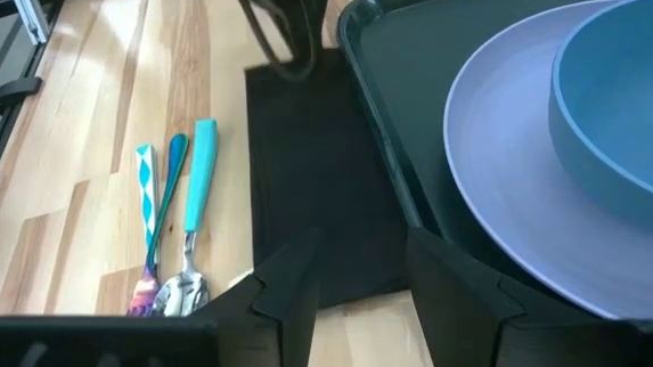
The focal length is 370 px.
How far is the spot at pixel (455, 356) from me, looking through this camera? 7.5 cm.
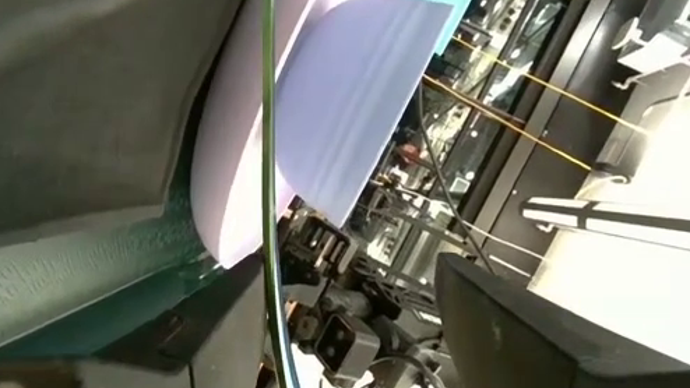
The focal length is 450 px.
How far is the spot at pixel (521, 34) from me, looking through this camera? 357.0 cm.
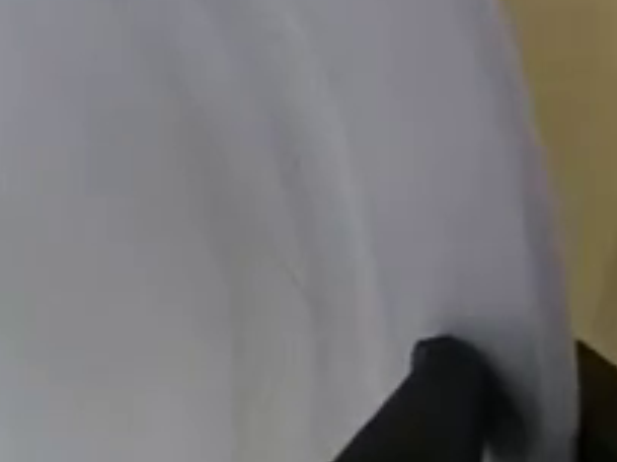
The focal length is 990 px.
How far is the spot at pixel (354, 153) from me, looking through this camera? 10.5 cm.
